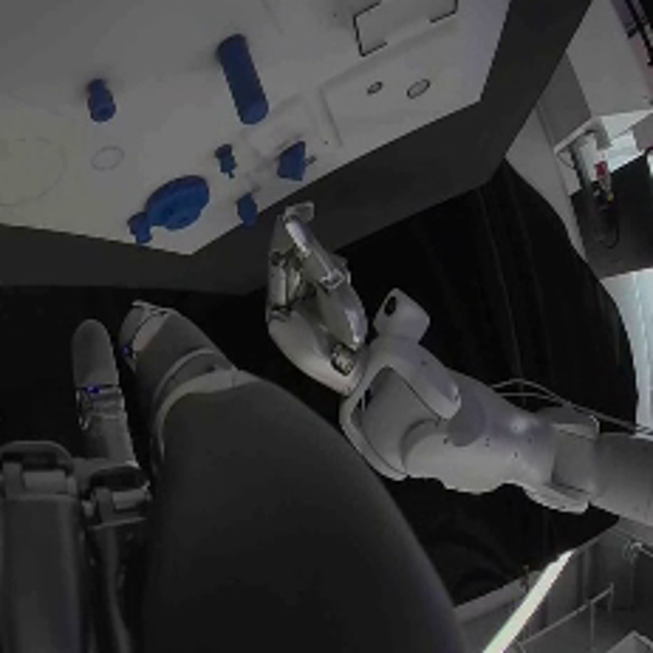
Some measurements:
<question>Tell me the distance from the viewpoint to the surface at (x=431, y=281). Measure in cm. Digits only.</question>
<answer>133.7</answer>
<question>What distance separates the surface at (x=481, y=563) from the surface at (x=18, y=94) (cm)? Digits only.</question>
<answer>148.3</answer>
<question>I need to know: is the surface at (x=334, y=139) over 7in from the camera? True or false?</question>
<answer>True.</answer>
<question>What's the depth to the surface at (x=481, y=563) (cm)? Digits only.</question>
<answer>121.7</answer>
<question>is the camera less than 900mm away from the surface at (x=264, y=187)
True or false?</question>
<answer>True.</answer>
